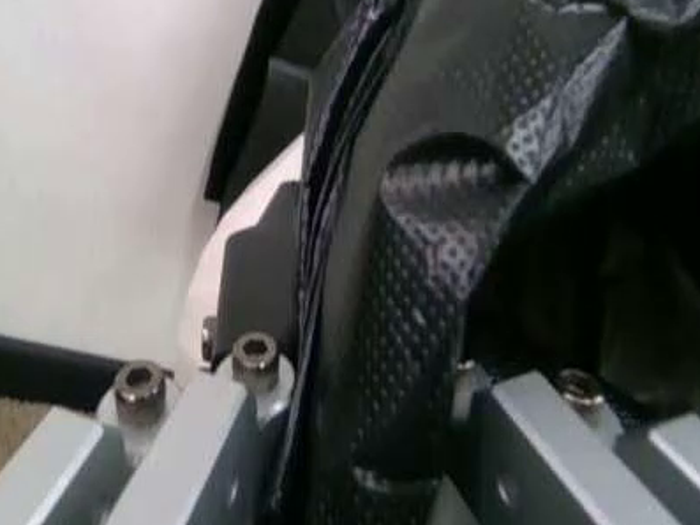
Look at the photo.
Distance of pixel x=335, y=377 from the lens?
About 8.3 cm.
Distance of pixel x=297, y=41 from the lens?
About 38.3 cm.
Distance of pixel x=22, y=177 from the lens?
About 39.0 cm.
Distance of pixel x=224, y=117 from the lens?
About 42.8 cm.
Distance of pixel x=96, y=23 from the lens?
About 36.1 cm.
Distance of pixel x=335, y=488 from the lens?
About 8.6 cm.
